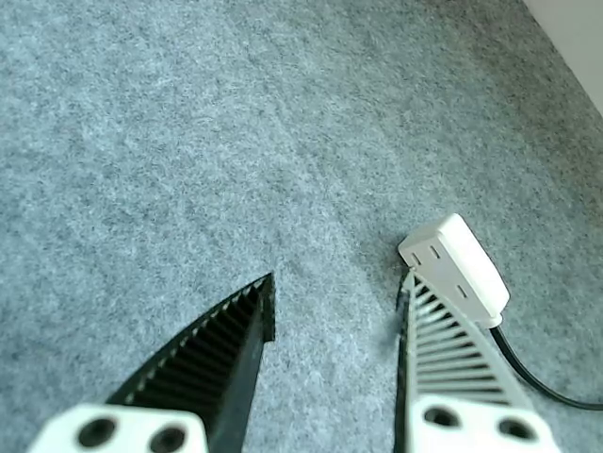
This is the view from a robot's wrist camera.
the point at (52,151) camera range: 17.0 centimeters.
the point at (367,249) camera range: 21.3 centimeters.
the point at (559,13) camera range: 36.8 centimeters.
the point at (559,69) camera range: 36.6 centimeters.
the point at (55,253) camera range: 15.6 centimeters.
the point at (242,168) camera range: 20.2 centimeters.
